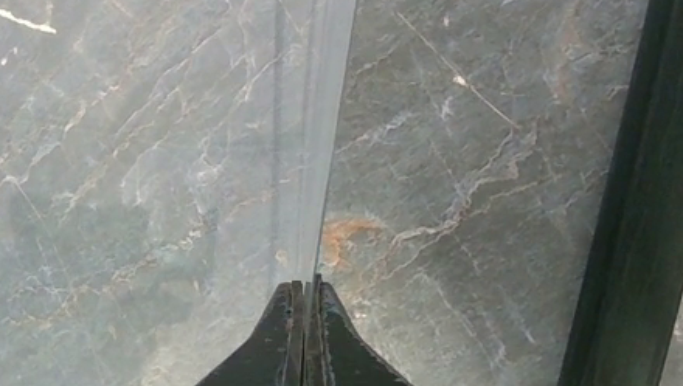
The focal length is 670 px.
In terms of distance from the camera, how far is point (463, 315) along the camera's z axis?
0.181 m

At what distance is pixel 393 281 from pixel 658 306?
0.067 metres

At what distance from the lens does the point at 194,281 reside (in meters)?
0.215

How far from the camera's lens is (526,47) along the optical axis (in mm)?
177

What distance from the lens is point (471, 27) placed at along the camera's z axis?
0.598 feet

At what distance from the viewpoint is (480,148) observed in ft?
0.593

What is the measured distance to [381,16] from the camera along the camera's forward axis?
0.631 ft

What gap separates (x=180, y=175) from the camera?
218mm

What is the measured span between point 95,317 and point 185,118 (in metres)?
0.078

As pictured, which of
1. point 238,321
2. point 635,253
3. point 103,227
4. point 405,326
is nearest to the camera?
point 635,253

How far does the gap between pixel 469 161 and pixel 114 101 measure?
0.124 m

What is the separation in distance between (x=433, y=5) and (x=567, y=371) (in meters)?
0.103

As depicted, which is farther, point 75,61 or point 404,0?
point 75,61

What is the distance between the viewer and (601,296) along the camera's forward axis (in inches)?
6.59

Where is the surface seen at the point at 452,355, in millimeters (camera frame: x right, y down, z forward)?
(30, 44, 182)

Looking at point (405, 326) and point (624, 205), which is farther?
point (405, 326)

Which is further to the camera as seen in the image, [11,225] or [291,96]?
[11,225]

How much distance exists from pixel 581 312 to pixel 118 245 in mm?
149

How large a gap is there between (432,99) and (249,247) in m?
0.071

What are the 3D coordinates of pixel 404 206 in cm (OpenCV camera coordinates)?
(1.7, 0.4, 18.8)

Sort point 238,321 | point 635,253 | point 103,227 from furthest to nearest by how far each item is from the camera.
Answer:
1. point 103,227
2. point 238,321
3. point 635,253

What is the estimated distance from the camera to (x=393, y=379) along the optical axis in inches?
3.53

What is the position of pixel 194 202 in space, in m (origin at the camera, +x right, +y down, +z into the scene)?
(-0.048, 0.003, 0.215)
